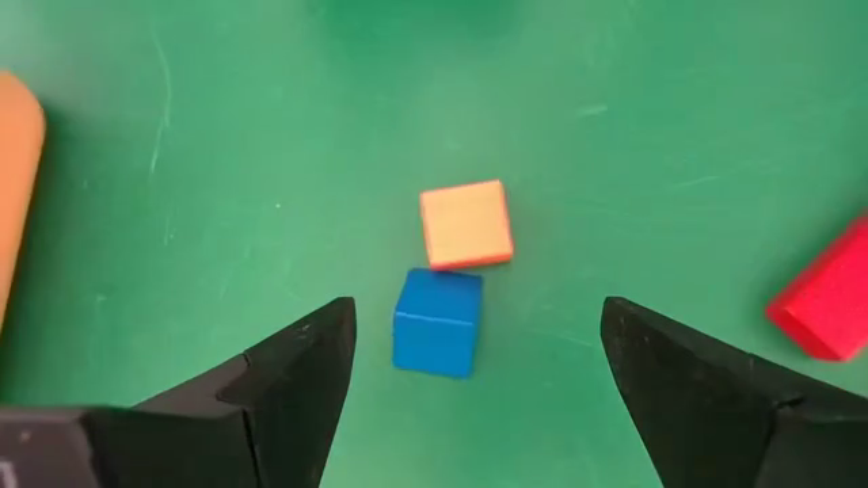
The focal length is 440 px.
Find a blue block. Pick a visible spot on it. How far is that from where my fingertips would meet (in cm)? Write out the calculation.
Where the fingertips would meet: at (478, 325), depth ≈ 11.0 cm
Blue block: at (438, 309), depth ≈ 15.6 cm
Ahead = object depth - fingertip depth = 15.6 - 11.0 = 4.6 cm
Right of the fingertips ≈ -1.0 cm
Down from the fingertips ≈ 0.3 cm
Total distance = sqrt(ahead^2 + right^2 + down^2) = sqrt(4.6^2 + (-1.0)^2 + 0.3^2) = 4.7 cm
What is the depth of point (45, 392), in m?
0.18
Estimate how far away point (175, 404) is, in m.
0.06
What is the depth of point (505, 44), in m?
0.19
